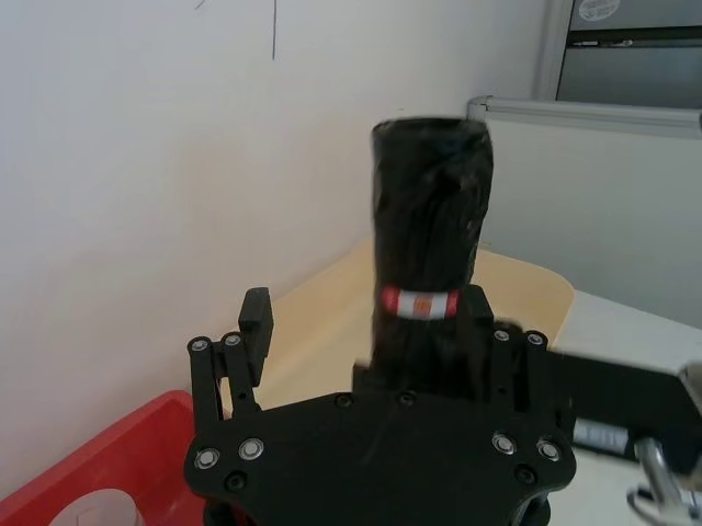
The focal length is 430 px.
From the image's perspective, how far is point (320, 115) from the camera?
454 millimetres

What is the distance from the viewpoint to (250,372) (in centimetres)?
15.3

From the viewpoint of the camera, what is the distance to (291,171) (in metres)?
0.446

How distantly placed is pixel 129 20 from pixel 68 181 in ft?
0.385

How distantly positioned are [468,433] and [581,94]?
3.053ft

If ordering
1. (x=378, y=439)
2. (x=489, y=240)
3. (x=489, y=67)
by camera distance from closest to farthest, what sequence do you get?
(x=378, y=439)
(x=489, y=67)
(x=489, y=240)

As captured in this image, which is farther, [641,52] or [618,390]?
[641,52]

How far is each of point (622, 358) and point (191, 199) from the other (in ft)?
1.604

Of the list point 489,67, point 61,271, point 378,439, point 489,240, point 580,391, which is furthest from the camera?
point 489,240

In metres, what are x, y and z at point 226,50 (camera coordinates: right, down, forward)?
(-0.100, -0.174, 0.350)

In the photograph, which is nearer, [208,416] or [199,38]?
[208,416]

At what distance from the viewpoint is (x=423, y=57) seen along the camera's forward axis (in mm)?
559

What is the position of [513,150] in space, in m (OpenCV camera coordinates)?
(0.265, -0.184, 0.693)

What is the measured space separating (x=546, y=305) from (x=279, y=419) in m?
0.442

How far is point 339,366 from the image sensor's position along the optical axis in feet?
1.686

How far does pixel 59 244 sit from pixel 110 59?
13.3 cm

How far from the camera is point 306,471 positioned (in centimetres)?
10.3

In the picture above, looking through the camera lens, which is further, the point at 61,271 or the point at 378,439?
the point at 61,271

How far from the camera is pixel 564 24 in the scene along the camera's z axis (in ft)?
2.671

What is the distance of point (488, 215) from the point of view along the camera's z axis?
2.502ft

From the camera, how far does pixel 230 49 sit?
13.86 inches

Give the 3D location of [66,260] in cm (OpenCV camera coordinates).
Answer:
(-20.4, -0.3, 30.9)

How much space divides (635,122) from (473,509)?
2.152 feet
